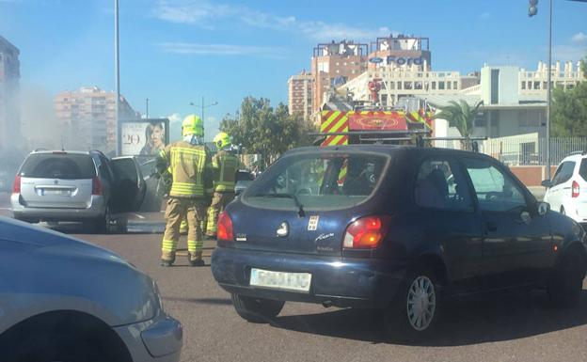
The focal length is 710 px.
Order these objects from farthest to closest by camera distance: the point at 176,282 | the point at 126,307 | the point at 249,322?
the point at 176,282 > the point at 249,322 > the point at 126,307

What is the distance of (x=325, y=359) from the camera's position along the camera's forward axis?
526 centimetres

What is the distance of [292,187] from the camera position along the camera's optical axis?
20.1 ft

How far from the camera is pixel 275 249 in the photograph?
5.76 meters

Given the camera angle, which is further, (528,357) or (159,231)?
(159,231)

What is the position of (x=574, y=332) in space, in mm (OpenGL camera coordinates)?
(2459, -1326, -6246)

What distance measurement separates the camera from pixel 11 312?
2959mm

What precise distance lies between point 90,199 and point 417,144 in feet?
28.2

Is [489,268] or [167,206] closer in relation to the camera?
[489,268]

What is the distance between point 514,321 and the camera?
668cm

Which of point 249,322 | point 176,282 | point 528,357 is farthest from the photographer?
point 176,282

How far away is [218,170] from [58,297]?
352 inches

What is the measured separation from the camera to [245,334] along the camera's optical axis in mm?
6031

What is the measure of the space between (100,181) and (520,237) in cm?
908

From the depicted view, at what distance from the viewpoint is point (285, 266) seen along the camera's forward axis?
5.62 meters

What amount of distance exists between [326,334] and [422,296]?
90 cm

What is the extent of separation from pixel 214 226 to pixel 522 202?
21.6ft

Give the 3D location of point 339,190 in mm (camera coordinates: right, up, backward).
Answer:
(383, -79, -5984)

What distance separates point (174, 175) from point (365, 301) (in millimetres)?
4527

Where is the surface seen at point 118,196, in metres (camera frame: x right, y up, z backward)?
(-3.43, -0.31, -13.95)

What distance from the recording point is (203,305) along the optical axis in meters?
7.17

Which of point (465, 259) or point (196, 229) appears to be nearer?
point (465, 259)

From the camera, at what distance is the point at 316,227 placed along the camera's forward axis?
5.55 metres
